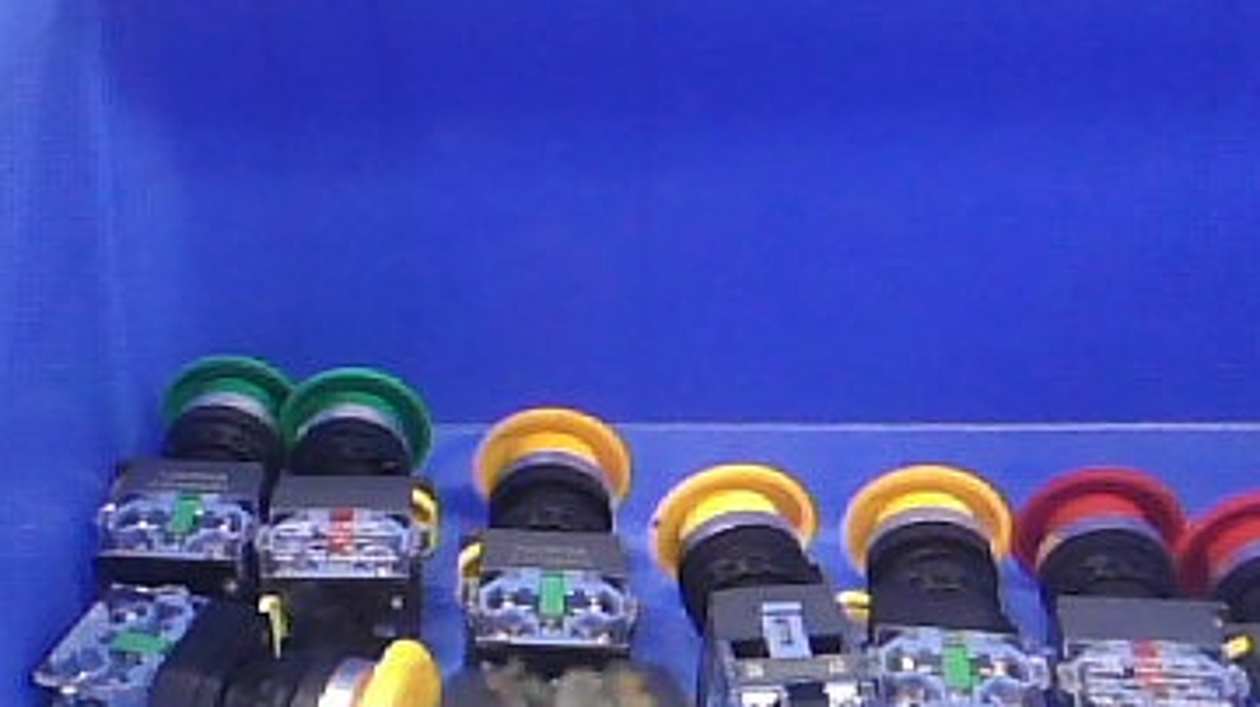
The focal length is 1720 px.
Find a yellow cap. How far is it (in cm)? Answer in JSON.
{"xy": [729, 488], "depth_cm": 38.4}
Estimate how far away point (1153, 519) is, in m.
0.392
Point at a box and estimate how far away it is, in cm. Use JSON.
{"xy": [1195, 155], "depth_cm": 42.4}
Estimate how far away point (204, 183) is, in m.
0.426
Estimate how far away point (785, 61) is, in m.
0.412
